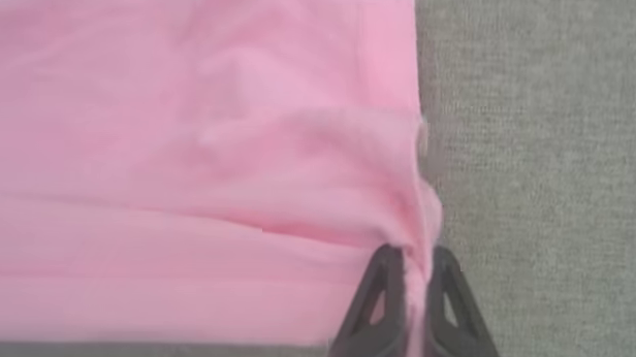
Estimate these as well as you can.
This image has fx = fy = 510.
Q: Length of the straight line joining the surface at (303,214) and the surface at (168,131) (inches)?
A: 2.5
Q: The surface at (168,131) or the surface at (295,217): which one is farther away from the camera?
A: surface at (168,131)
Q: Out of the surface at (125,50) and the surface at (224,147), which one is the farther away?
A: surface at (125,50)
